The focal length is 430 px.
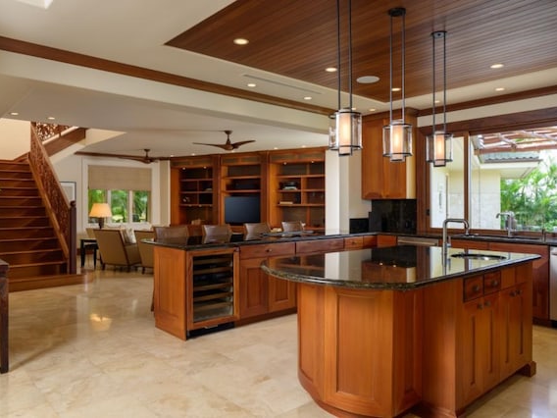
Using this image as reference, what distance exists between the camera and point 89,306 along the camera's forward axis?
5.45 meters

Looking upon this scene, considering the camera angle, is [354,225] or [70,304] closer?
[70,304]

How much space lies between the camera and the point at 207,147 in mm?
10031

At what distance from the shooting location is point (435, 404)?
8.34 feet

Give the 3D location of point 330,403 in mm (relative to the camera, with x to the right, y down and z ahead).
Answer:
(309, 1147, 2561)

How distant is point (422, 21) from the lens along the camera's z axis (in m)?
3.24

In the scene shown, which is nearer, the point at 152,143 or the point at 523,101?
the point at 523,101

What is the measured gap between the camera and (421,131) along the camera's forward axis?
6.30m

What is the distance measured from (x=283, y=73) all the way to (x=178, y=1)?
1.79 metres

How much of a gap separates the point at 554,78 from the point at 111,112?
550cm

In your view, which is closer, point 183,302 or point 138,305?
point 183,302

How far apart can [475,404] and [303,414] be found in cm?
110

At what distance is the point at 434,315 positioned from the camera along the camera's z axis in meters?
2.54

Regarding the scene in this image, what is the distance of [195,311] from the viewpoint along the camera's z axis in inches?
167

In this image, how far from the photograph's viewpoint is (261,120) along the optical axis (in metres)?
5.54

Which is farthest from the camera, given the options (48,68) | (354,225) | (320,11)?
(354,225)

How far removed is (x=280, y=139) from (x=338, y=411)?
677 cm

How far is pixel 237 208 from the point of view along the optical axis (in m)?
11.1

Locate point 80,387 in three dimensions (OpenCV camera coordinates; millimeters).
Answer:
(-1371, 1235, 3024)

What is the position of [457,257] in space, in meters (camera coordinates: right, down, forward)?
(1.31, 0.36, 3.17)

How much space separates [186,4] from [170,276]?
2482 mm

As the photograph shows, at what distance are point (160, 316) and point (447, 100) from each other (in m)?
4.43

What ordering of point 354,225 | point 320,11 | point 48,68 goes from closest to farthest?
point 320,11
point 48,68
point 354,225
